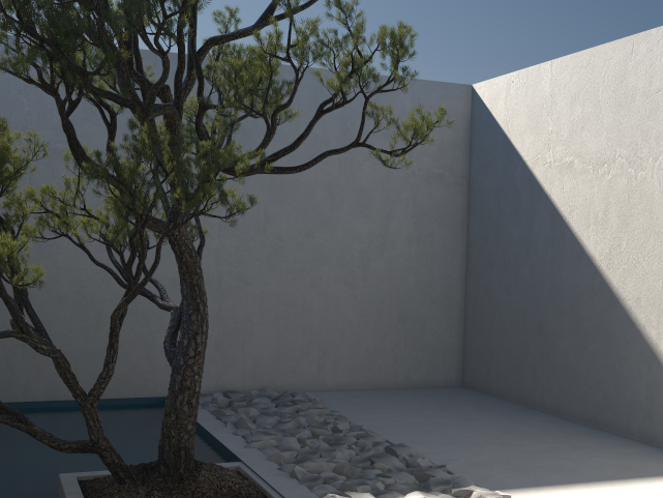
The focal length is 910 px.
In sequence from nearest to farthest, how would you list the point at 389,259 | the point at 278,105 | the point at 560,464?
the point at 278,105 → the point at 560,464 → the point at 389,259

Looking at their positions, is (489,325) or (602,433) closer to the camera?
(602,433)

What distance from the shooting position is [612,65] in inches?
255

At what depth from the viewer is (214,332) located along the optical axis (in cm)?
755

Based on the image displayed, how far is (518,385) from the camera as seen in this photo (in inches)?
294

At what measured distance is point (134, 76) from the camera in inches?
160

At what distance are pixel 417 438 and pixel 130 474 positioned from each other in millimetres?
2192

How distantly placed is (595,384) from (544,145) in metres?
1.95

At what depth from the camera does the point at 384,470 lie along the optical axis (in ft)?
16.4

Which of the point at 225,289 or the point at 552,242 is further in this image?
the point at 225,289

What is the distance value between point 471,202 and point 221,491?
180 inches

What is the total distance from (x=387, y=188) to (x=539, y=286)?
65.4 inches

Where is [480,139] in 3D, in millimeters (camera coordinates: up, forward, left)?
(978, 8187, -1332)

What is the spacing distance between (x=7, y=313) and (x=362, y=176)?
310cm

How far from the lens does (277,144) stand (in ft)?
25.4

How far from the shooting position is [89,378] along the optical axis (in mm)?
7209

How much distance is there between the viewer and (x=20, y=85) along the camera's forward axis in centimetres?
702

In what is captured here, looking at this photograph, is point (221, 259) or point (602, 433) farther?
point (221, 259)

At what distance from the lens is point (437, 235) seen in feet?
27.1

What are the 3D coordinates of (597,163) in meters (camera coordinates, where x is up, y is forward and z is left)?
(0.62, 6.59, -1.92)

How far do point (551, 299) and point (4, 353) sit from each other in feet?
13.8

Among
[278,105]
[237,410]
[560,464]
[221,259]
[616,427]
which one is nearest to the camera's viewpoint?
[278,105]

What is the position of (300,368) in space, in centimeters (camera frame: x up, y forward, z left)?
(-102, 782, 27)
